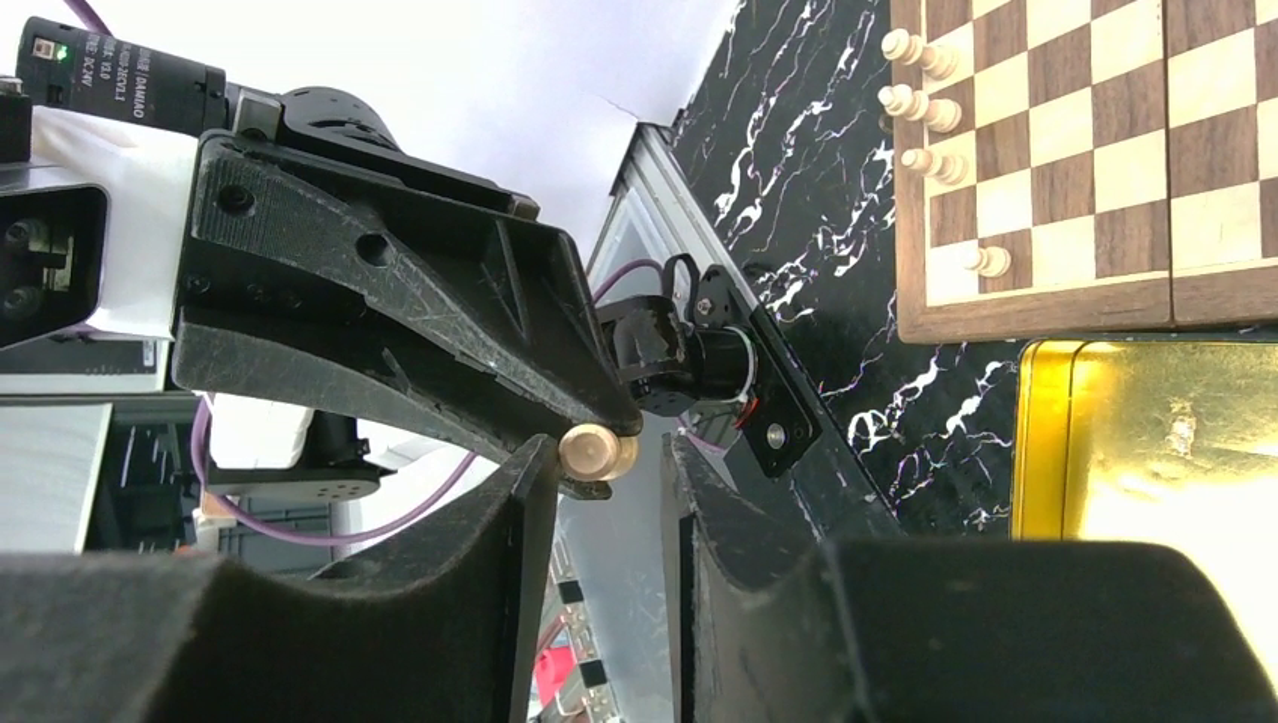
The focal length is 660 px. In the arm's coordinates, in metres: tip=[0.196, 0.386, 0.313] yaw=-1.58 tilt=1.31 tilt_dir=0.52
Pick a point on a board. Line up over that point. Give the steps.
Board: at (1102, 189)
Spot straight below the gripper: (605, 445)
Gap right in the picture ≈ -0.015 m (as if seen from straight overhead; perspective puts the point's pixel right of the landing spot)
Gap up in the picture ≈ 0.116 m
Picture right, in the arm's axes = (cos(yaw), sin(yaw)) = (cos(-1.58), sin(-1.58)) = (-0.009, -1.000)
Picture up, in the arm's axes = (-sin(yaw), cos(yaw)) = (1.000, -0.009)
Move = gap right × picture right + gap up × picture up = -0.015 × (-0.009, -1.000) + 0.116 × (1.000, -0.009) = (0.116, 0.014) m
New position = tip + move = (0.196, 0.386) + (0.116, 0.014) = (0.312, 0.400) m
Distance to move = √(0.116² + 0.014²) = 0.117 m
Lined up to begin with (within 0.02 m)? 0.117 ≥ 0.02, so no
